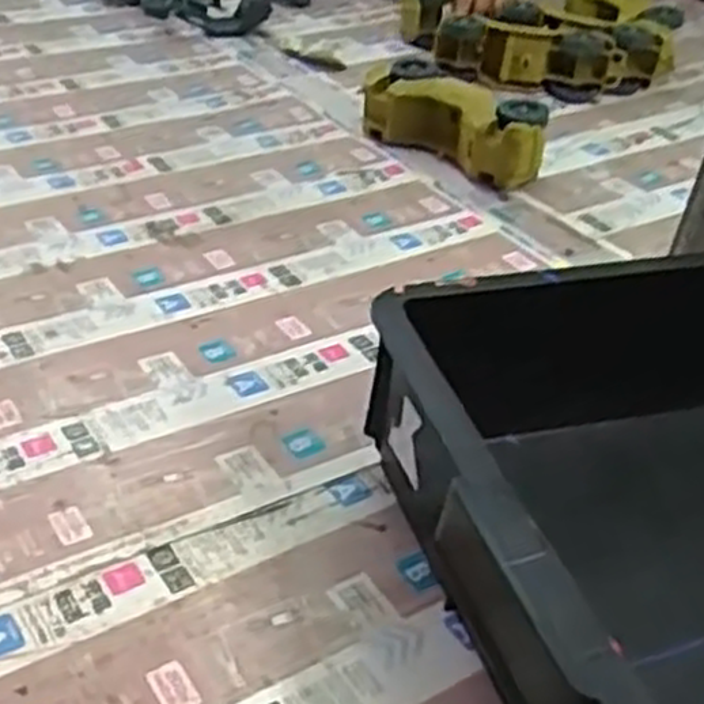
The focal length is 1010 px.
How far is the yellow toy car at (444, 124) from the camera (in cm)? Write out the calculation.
Edge pixels: (363, 86), (543, 155)
Real span ≈ 16.0 cm
Span in pixels = √((543 - 363)² + (155 - 86)²) = 193 px
Distance from the camera = focal length × real span / span in pixels = 1010 × 16.0 / 193 = 83.7 cm
